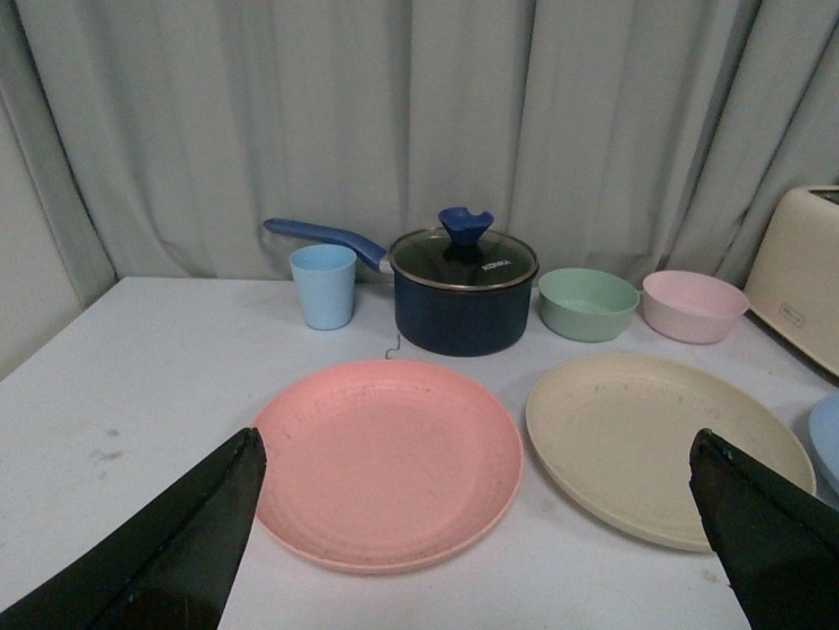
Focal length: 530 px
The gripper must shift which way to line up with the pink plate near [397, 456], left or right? left
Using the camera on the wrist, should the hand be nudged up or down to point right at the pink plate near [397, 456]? down
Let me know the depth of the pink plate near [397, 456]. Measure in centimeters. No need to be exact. 45 cm
